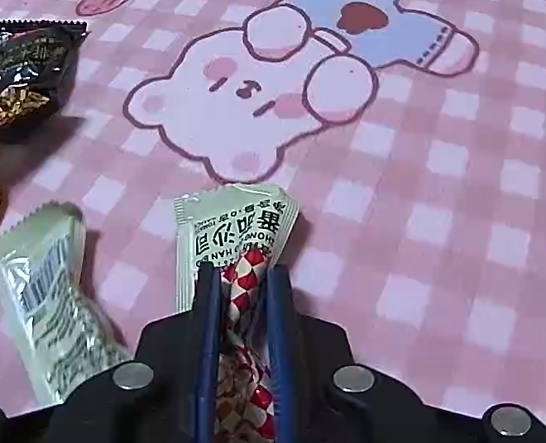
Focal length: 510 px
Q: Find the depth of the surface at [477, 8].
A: 7.3 inches
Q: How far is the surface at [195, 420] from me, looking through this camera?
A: 3.0 inches
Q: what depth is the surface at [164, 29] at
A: 7.8 inches
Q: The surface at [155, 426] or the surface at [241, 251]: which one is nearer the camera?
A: The surface at [155, 426]
